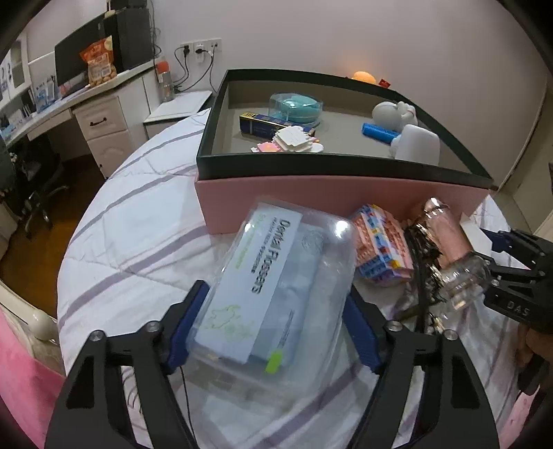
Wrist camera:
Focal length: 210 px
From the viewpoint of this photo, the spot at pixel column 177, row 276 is 4.6 in away.
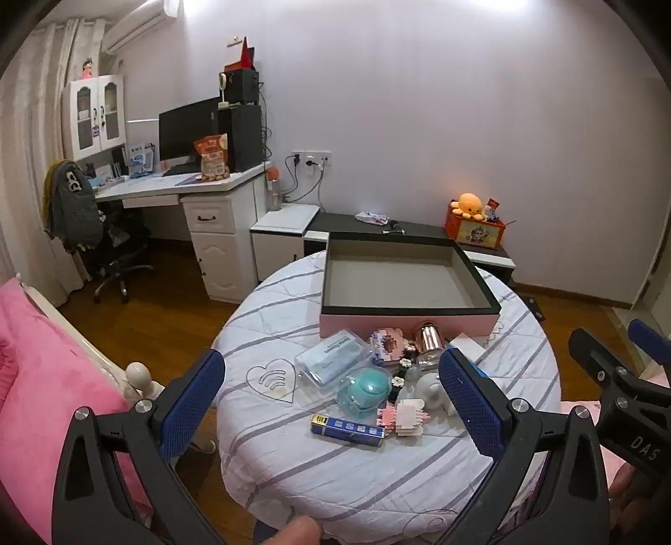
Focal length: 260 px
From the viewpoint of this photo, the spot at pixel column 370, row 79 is 43.6 in away.
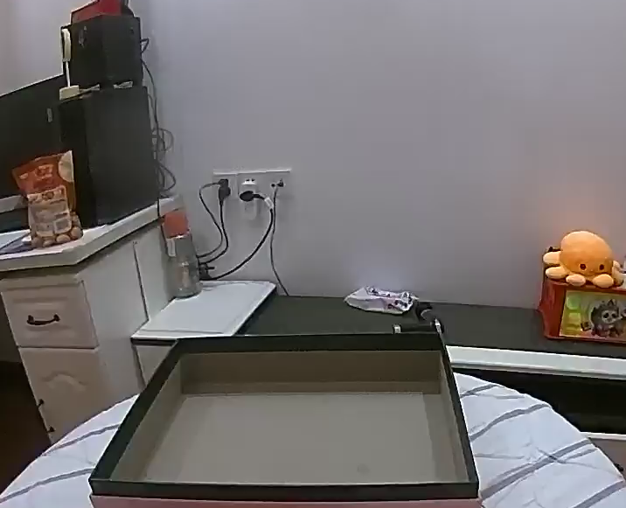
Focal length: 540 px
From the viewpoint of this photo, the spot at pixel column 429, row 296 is 62.0 in away.
